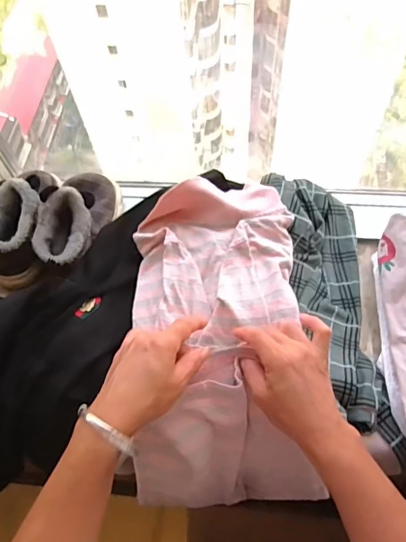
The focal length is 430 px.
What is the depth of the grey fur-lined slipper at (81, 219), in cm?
65.1
